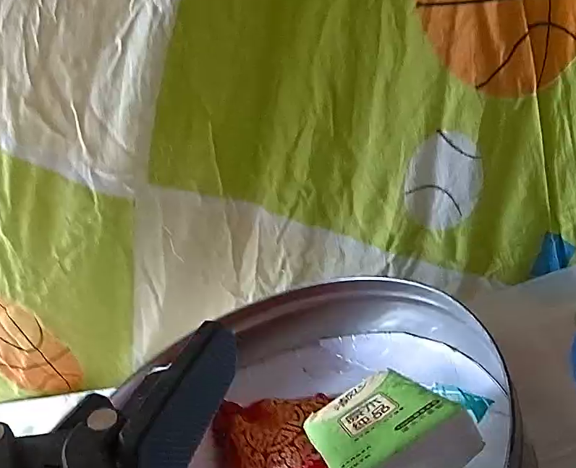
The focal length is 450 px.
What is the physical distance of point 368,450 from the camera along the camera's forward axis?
0.430 ft

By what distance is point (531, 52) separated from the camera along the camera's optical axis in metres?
0.240

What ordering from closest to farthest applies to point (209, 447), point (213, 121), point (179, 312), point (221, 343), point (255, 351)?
1. point (221, 343)
2. point (209, 447)
3. point (213, 121)
4. point (255, 351)
5. point (179, 312)

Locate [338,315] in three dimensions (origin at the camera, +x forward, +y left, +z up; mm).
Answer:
(317, -35, -59)

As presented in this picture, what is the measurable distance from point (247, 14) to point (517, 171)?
0.214m

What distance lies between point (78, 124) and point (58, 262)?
0.124 m

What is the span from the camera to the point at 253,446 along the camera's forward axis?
0.755 feet

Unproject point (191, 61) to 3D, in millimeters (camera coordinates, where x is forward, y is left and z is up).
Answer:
(277, 69, 111)

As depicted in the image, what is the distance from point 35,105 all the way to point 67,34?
2.39 inches

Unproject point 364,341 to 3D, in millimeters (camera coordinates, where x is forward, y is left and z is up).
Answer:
(312, -53, -78)

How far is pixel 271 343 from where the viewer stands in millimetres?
340

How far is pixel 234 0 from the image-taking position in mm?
259

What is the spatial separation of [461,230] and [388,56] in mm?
134

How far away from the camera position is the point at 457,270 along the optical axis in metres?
0.315

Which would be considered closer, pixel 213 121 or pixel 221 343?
pixel 221 343

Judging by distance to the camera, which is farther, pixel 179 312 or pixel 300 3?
pixel 179 312

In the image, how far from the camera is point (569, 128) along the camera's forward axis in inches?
10.02

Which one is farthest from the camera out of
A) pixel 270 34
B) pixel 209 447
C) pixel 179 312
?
pixel 179 312

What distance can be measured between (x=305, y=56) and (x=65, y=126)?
0.187m

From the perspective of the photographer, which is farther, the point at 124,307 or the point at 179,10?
the point at 124,307

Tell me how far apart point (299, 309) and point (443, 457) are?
0.679 ft

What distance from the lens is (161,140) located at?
0.993ft

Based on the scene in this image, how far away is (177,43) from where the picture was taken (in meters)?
0.268
